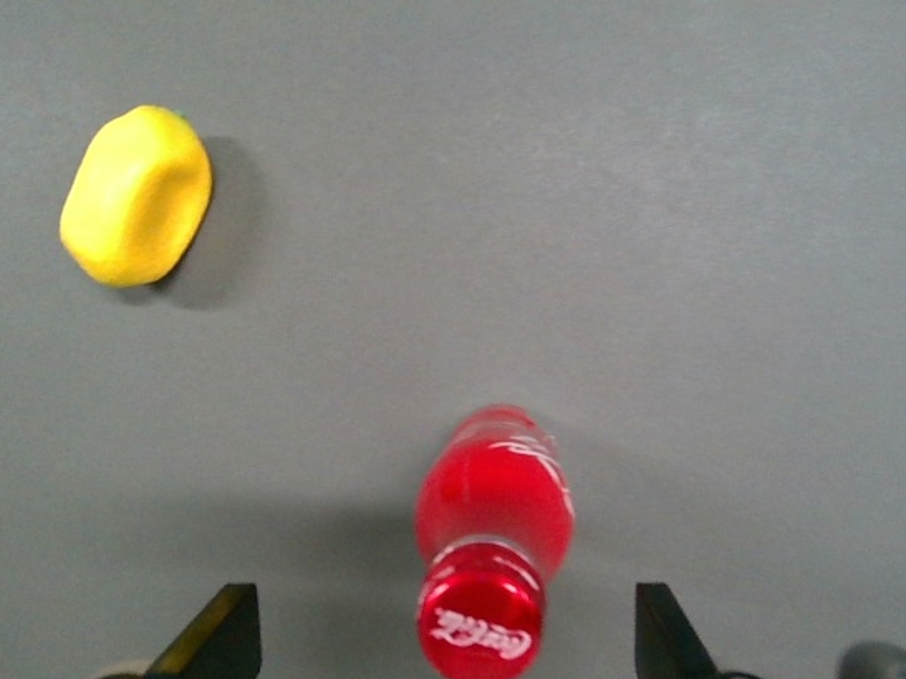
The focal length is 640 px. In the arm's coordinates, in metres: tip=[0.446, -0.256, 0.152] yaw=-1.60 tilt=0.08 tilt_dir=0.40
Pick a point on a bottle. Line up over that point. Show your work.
Bottle: at (477, 537)
Where the gripper would land: (439, 596)
Error right in the image ≈ 0.011 m
Error up in the image ≈ 0.022 m
Image right, in the arm's axes = (cos(yaw), sin(yaw)) = (cos(-1.60), sin(-1.60)) = (-0.029, -1.000)
Image up, in the arm's axes = (-sin(yaw), cos(yaw)) = (1.000, -0.029)
Move = error right * image right + error up * image up = 0.011 * (-0.029, -1.000) + 0.022 * (1.000, -0.029) = (0.022, -0.012) m
New position = tip + move = (0.446, -0.256) + (0.022, -0.012) = (0.468, -0.268) m
Distance to move = sqrt(0.022^2 + (-0.012)^2) = 0.025 m
Already lined up (within 0.02 m)? 0.025 >= 0.02, so no
